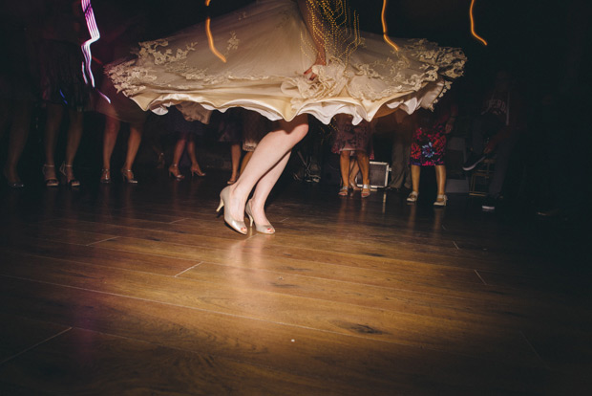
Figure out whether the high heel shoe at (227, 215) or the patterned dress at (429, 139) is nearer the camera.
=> high heel shoe
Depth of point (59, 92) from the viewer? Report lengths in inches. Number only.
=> 102.1
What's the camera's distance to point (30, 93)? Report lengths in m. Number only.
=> 2.522
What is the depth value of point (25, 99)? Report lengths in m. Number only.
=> 2.509
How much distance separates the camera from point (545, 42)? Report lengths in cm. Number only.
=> 380.3
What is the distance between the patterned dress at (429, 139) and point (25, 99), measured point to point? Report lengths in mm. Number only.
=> 2870
